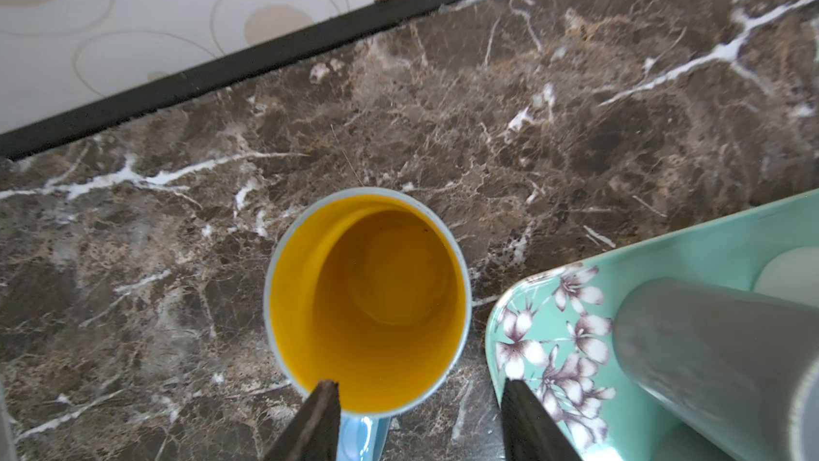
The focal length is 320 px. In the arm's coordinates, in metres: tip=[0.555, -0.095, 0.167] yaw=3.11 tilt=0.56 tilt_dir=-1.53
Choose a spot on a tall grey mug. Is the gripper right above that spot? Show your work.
Tall grey mug: at (771, 372)
Spot straight below the gripper: (431, 306)
Offset right in the image ≈ 0.132 m
Offset up in the image ≈ -0.005 m
Image right, in the arm's axes = (cos(yaw), sin(yaw)) = (cos(3.11), sin(3.11)) = (-1.000, 0.032)
Image up, in the arm's axes = (-sin(yaw), cos(yaw)) = (-0.032, -1.000)
Move = offset right * image right + offset up * image up = 0.132 * (-1.000, 0.032) + (-0.005) * (-0.032, -1.000) = (-0.132, 0.009) m
New position = tip + move = (0.555, -0.095) + (-0.132, 0.009) = (0.423, -0.086) m
Distance to move = sqrt((-0.132)^2 + 0.009^2) = 0.132 m
Lined up (within 0.02 m)? 0.132 >= 0.02, so no
